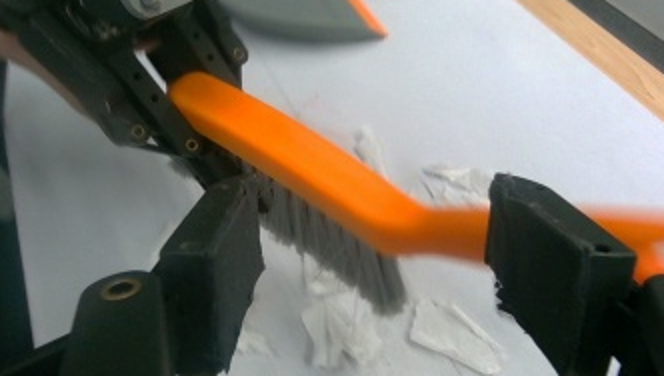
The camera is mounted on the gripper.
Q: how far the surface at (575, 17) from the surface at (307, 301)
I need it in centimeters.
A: ~46.7 cm
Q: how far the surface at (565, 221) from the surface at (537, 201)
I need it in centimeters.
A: ~0.9 cm
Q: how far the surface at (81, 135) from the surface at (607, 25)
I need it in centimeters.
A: ~176.4 cm
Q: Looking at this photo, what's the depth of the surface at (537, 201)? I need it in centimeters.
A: 8.5 cm, roughly.
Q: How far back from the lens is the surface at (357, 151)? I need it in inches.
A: I'd say 13.0 in.
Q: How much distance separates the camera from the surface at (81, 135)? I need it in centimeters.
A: The surface at (81, 135) sits about 31.3 cm away.
